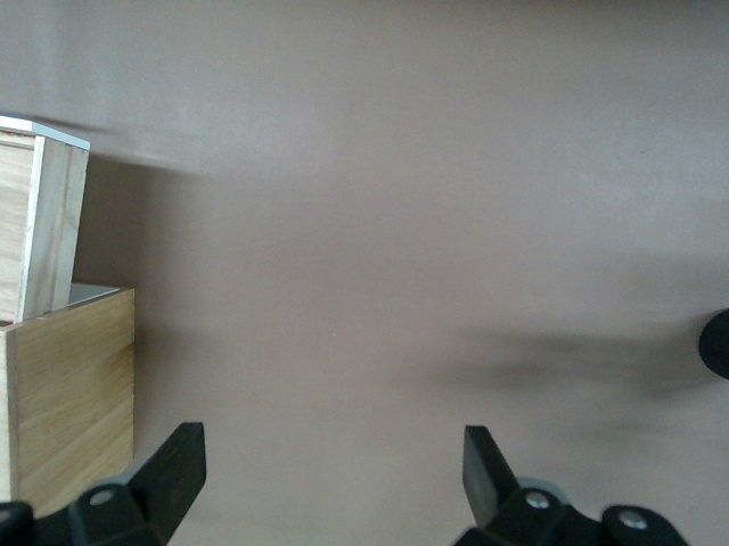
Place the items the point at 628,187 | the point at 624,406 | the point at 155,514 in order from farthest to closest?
the point at 624,406 > the point at 628,187 > the point at 155,514

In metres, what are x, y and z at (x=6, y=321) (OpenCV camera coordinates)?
(-0.363, 0.047, 0.438)

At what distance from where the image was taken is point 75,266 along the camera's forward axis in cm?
58.7

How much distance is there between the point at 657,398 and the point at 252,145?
62.6 cm

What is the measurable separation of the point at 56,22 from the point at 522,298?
67.6 cm

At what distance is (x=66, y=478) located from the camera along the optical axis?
0.483 m

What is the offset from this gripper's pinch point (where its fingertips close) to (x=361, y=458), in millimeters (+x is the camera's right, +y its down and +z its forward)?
(3, 198, 450)

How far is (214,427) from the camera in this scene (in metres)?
0.616

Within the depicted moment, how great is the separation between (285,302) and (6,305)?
0.294m

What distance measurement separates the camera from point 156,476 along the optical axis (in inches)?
4.70

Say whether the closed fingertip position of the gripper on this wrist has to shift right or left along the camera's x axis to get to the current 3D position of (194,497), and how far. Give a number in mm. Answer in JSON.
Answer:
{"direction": "left", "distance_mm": 48}

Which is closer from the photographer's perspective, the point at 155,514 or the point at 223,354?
the point at 155,514

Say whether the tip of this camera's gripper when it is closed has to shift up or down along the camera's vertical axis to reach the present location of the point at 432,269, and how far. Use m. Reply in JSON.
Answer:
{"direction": "up", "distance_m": 0.067}

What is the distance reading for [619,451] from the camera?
597 millimetres

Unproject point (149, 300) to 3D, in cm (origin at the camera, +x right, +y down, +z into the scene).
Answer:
(-29.3, 3.5, 59.0)

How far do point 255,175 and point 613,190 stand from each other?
446mm

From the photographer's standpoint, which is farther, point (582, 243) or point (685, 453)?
point (685, 453)

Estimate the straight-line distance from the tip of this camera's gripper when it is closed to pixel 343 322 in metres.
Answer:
0.420

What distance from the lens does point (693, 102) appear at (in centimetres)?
52.3

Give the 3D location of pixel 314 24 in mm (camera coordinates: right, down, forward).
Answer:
(-63, -301, 525)

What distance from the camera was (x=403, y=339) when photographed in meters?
0.583

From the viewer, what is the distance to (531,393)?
0.588 m

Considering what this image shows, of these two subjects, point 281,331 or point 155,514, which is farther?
point 281,331

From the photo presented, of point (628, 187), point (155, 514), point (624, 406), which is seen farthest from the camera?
point (624, 406)

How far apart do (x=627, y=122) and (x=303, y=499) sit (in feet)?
2.159

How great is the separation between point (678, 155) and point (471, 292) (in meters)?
0.301

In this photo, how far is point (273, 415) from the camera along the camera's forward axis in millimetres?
609
